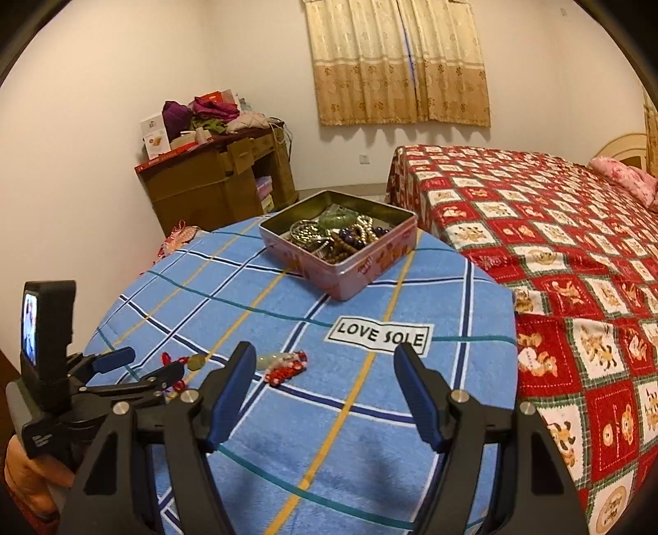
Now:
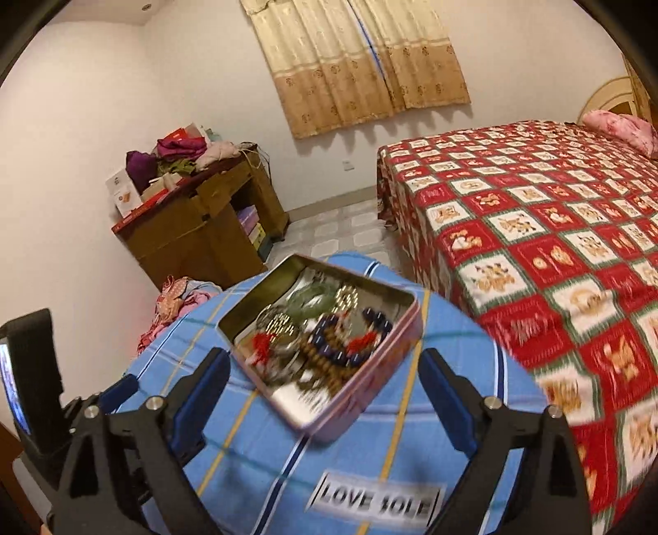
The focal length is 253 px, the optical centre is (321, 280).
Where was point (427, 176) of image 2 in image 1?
[434, 171]
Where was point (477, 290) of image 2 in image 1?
[457, 239]
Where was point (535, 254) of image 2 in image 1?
[506, 226]
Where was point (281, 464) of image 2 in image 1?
[304, 312]
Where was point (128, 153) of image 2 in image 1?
[167, 102]
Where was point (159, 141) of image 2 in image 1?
[196, 98]
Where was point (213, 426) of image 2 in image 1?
[242, 295]
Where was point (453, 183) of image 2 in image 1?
[454, 179]
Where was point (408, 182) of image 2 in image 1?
[417, 173]
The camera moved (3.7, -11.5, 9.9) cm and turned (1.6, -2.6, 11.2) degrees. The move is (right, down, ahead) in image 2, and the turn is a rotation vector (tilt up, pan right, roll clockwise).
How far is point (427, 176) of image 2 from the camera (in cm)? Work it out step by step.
Same point in image 1: (434, 171)
Lens distortion: too large to triangulate
Depth ~ 58.1 cm
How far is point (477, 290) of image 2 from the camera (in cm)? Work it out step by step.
Same point in image 1: (457, 239)
Lens distortion: too large to triangulate
Depth ~ 26.8 cm
